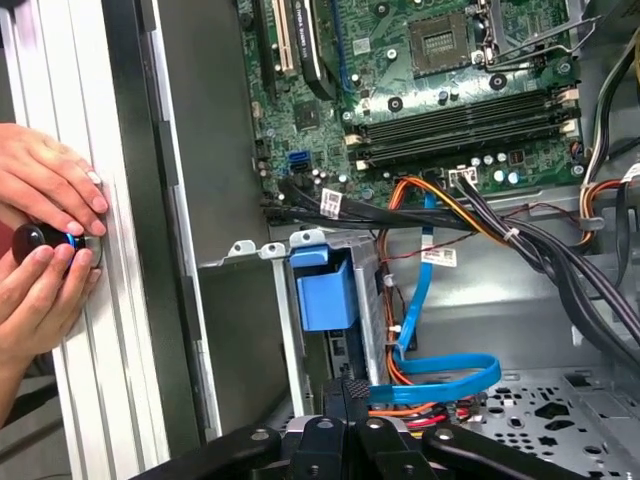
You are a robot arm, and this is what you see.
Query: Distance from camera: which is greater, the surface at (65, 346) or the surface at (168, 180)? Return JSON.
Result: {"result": "surface at (65, 346)"}
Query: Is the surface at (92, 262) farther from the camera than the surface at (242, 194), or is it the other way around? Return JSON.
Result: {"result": "surface at (92, 262)"}
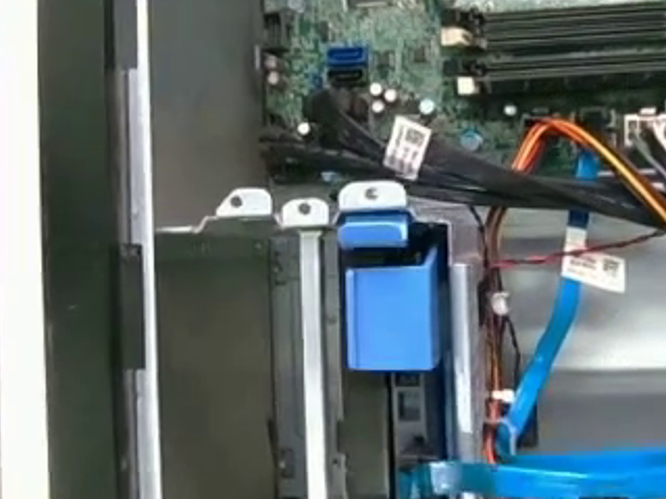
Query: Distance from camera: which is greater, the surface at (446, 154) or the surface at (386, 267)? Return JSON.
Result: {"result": "surface at (446, 154)"}
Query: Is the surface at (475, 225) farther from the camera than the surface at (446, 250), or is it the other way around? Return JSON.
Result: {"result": "surface at (475, 225)"}
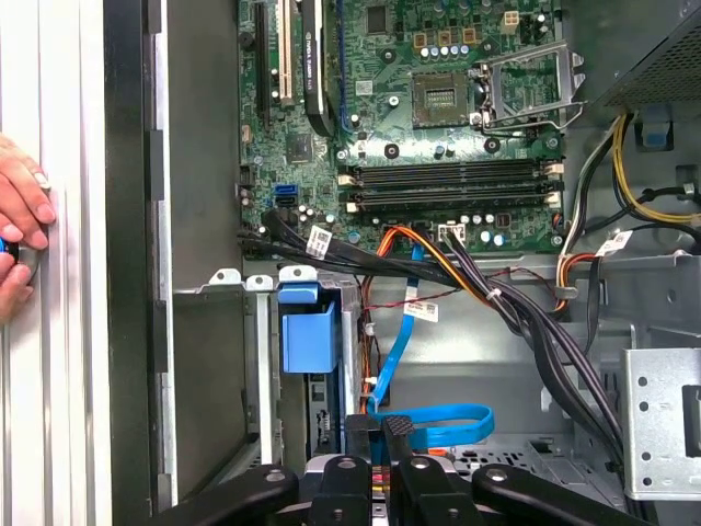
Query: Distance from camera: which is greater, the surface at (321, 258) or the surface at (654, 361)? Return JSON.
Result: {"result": "surface at (321, 258)"}
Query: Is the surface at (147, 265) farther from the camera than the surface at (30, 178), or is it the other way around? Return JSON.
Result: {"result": "surface at (30, 178)"}
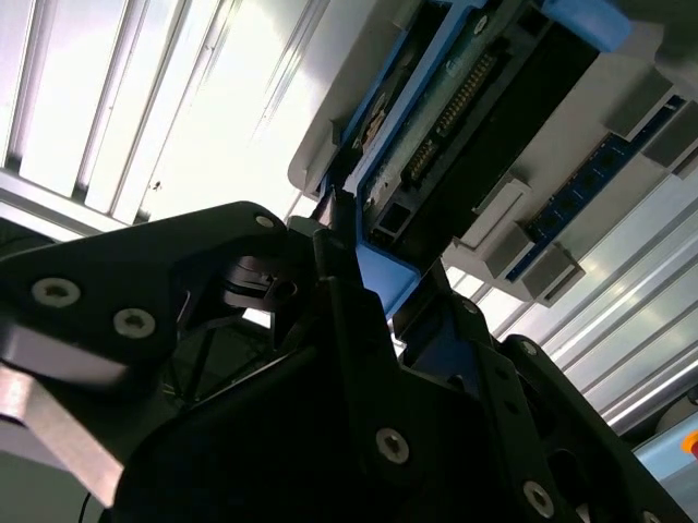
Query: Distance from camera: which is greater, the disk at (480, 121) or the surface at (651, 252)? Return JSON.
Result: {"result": "surface at (651, 252)"}
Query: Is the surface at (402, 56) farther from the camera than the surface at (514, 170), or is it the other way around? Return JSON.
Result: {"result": "surface at (514, 170)"}
